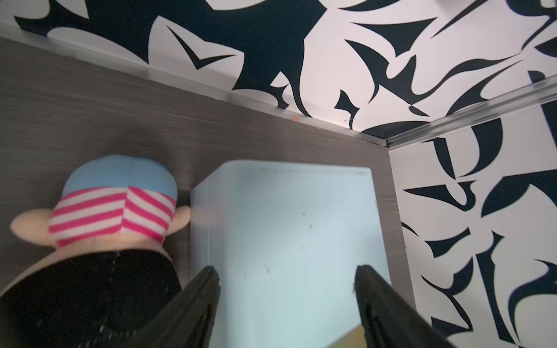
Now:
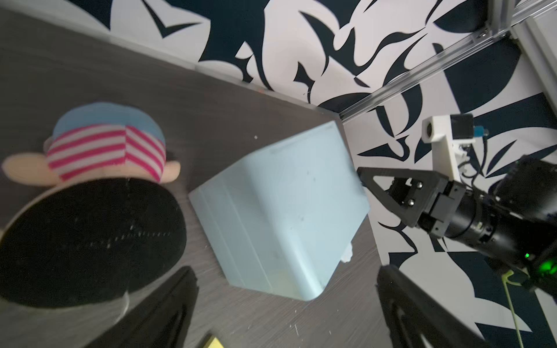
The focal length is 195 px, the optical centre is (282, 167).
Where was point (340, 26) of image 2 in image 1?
[397, 54]
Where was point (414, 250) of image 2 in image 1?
[468, 327]
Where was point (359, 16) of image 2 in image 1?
[424, 43]
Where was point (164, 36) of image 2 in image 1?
[198, 67]
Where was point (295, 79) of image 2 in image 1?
[336, 106]
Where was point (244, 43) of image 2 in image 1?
[280, 73]
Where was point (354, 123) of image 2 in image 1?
[404, 153]
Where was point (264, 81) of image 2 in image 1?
[301, 107]
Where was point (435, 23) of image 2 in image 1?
[537, 48]
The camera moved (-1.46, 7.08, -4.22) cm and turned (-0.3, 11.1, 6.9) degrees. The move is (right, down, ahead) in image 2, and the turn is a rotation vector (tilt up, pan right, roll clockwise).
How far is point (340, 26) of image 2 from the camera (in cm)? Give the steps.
Same point in image 1: (397, 54)
Lens distortion: small, but non-square pixels can throw off triangulation
Depth by eye: about 39.2 cm
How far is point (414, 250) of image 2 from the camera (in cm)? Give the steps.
Same point in image 1: (468, 327)
Lens distortion: small, but non-square pixels can throw off triangulation
Depth by eye: about 60.3 cm
